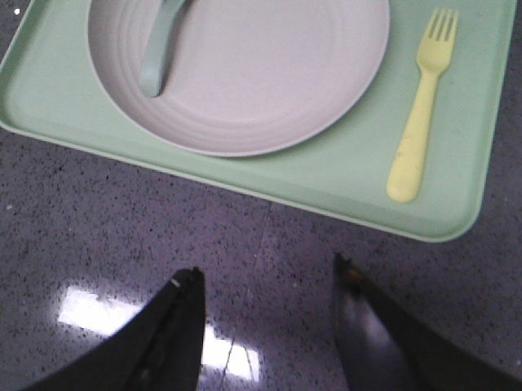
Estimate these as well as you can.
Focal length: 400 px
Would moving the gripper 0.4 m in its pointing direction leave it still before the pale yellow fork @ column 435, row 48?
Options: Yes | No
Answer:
No
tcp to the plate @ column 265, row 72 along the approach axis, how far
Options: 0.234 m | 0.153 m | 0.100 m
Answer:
0.234 m
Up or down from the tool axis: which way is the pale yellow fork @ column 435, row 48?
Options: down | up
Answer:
up
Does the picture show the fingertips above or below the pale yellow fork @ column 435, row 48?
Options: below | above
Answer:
below
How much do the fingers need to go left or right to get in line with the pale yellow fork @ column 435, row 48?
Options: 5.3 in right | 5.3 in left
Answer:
5.3 in right
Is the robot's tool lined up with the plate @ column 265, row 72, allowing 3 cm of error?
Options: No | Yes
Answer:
No
